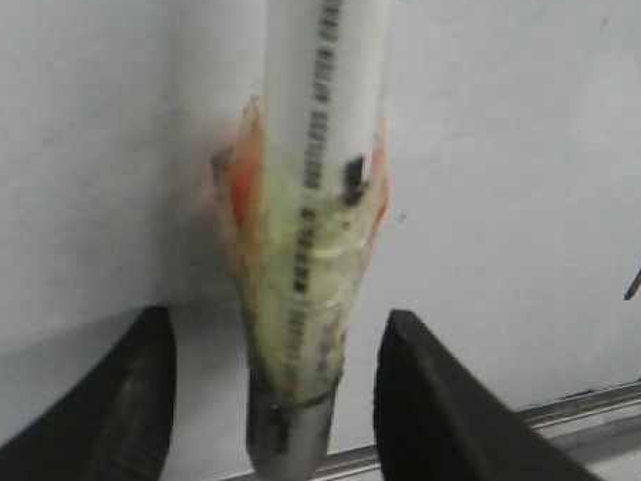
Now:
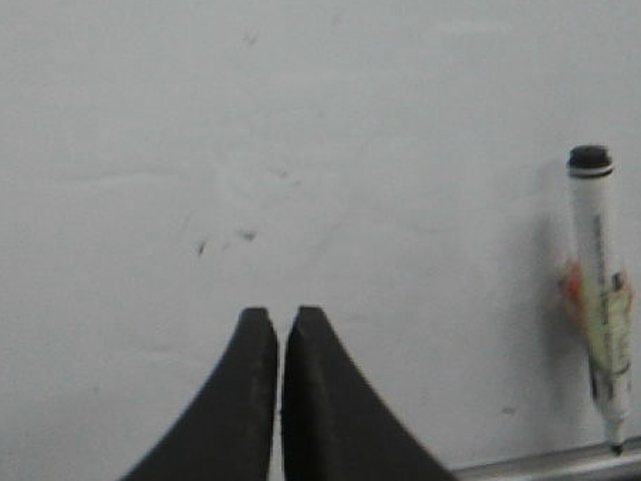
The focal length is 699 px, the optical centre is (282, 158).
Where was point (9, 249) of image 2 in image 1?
out of view
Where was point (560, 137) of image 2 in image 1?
out of view
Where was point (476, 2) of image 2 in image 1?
out of view
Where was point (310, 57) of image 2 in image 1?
out of view
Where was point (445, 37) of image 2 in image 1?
out of view
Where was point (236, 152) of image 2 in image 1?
out of view
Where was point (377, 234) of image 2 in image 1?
out of view
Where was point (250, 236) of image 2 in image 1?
out of view
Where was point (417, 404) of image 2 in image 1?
out of view
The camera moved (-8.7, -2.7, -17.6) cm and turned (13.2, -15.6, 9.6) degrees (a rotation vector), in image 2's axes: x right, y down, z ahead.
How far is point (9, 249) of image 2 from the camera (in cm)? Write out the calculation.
Same point in image 1: out of view, so can't triangulate
Estimated depth ≈ 22.1 cm
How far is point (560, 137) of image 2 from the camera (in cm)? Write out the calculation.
Same point in image 1: out of view, so can't triangulate
Estimated depth ≈ 25.3 cm
